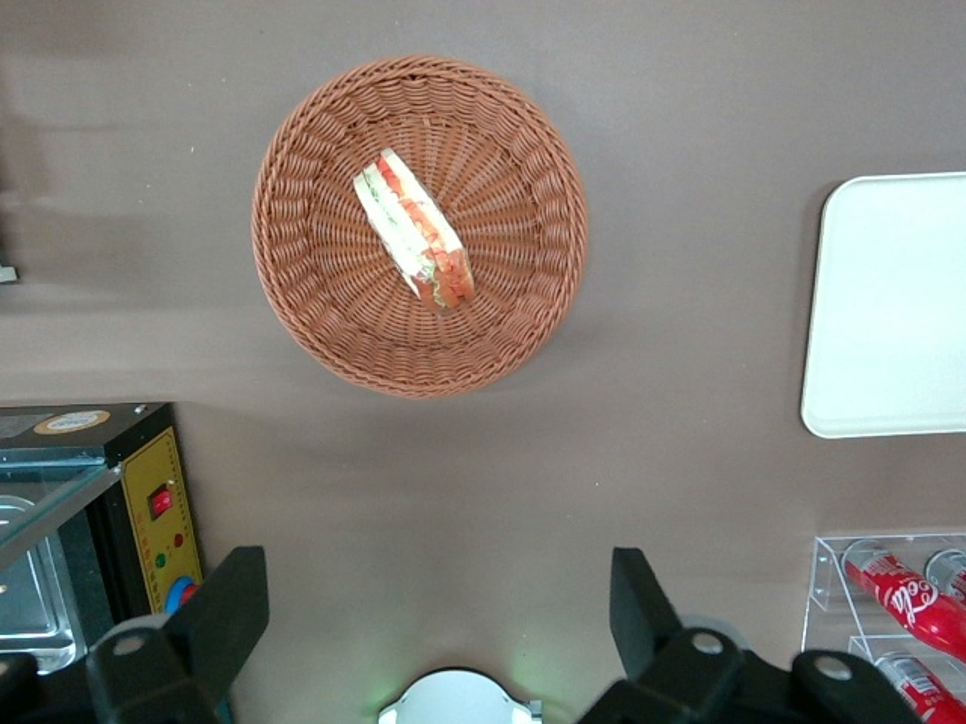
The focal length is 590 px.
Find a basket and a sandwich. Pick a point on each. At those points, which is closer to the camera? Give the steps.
Basket: at (302, 302), depth ≈ 54.2 cm
Sandwich: at (412, 230), depth ≈ 45.8 cm
Depths: 45.8 < 54.2
Closer: sandwich
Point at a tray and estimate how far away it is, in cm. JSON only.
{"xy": [889, 302], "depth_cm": 58.3}
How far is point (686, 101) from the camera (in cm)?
53.3
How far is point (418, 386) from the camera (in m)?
0.549
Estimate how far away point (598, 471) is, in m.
0.636
